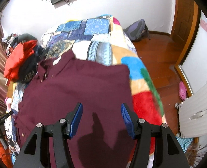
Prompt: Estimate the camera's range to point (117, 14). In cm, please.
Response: It's 104.1 cm away.

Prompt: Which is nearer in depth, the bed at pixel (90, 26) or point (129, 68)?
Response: Looks like point (129, 68).

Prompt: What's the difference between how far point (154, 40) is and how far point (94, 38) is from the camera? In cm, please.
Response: It's 69.4 cm deeper.

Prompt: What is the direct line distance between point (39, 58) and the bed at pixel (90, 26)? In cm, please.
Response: I'd say 46.7 cm.

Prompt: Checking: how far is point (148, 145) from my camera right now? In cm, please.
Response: 4.2 cm from the camera.

